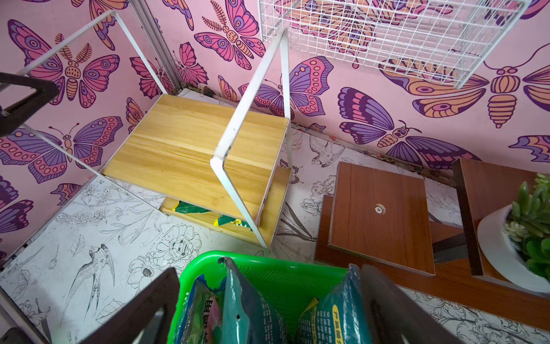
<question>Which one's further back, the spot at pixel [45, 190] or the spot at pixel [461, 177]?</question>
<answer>the spot at pixel [45, 190]</answer>
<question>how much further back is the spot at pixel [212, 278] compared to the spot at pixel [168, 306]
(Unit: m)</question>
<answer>0.307 m</answer>
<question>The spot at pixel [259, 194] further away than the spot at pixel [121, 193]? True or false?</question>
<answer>false</answer>
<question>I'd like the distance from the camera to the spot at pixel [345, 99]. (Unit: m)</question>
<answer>0.515 m</answer>
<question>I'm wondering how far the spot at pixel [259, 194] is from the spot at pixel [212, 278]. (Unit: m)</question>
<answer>0.220 m</answer>
